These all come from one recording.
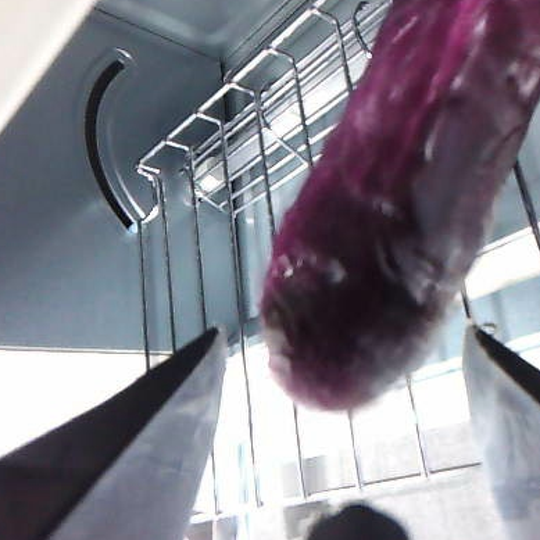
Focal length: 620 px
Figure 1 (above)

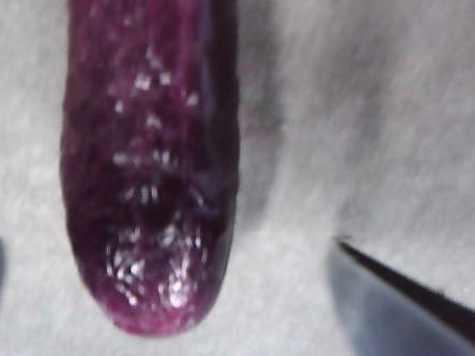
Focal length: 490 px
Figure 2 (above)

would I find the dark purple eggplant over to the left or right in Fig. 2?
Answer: Left
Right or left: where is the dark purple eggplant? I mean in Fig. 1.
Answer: Right
